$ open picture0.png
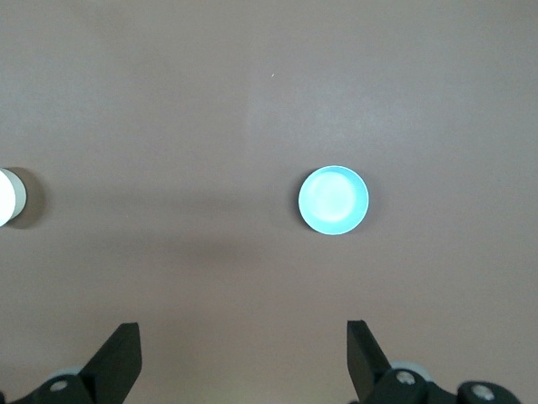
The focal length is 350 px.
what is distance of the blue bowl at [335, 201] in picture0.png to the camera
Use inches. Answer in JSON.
{"result_in": 24.7}
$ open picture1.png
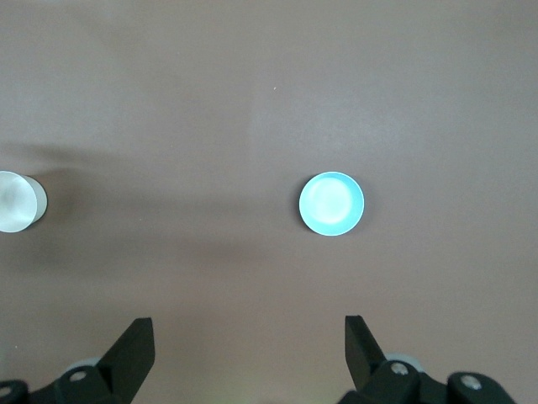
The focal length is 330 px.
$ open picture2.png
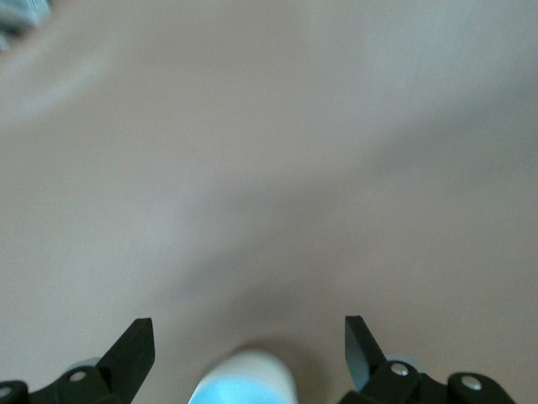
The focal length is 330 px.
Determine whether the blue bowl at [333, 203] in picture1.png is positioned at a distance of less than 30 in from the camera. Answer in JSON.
{"result": true}
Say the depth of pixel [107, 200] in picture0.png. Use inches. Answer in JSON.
{"result_in": 25.6}
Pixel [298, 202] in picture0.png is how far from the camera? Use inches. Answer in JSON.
{"result_in": 25.3}
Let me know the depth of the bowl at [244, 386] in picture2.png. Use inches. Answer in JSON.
{"result_in": 12.5}
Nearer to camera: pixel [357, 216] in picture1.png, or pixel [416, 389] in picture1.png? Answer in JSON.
{"result": "pixel [416, 389] in picture1.png"}
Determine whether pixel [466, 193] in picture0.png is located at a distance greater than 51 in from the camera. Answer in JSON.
{"result": false}
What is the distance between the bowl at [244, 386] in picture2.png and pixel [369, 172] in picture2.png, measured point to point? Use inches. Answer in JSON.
{"result_in": 9.4}
